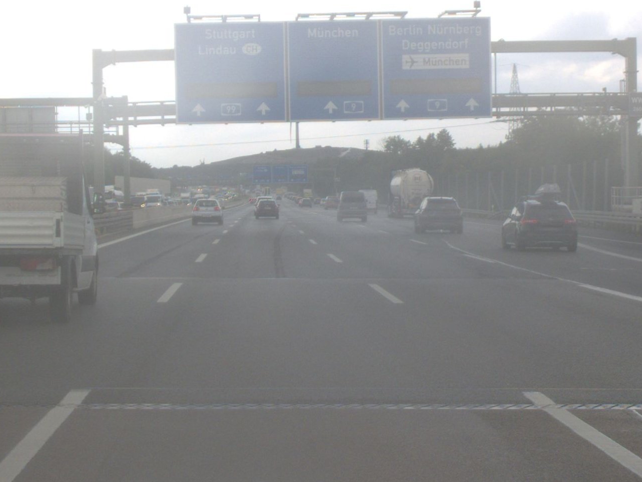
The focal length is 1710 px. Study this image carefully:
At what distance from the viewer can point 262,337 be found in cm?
1821

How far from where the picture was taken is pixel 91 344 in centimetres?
1704

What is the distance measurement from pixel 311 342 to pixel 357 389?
4.27 meters

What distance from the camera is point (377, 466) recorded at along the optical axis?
9461 millimetres

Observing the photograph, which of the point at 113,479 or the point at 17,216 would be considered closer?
the point at 113,479

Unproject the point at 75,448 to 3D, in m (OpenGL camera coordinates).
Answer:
(-1.45, -1.21, -10.09)

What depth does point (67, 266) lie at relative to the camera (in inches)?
741

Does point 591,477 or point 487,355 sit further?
point 487,355

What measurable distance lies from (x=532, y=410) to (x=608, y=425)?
37.6 inches

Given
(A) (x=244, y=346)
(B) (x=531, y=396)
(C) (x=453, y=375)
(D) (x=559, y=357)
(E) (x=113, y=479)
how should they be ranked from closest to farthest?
1. (E) (x=113, y=479)
2. (B) (x=531, y=396)
3. (C) (x=453, y=375)
4. (D) (x=559, y=357)
5. (A) (x=244, y=346)

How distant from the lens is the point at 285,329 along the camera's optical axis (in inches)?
751

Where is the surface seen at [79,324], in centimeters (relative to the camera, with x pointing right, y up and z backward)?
(-274, -94, -1938)

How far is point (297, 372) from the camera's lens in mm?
14499

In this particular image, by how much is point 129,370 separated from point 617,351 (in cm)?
502

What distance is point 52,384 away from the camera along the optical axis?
1367cm

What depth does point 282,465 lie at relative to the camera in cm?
948

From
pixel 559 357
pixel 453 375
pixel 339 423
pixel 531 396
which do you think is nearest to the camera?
pixel 339 423

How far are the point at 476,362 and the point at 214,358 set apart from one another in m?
2.45

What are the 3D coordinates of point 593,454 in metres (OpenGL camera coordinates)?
(1.60, -1.25, -10.15)

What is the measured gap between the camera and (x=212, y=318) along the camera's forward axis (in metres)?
20.8

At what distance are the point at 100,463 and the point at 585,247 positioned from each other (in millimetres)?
40876

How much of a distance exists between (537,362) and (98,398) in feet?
14.9

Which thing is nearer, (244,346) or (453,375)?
(453,375)
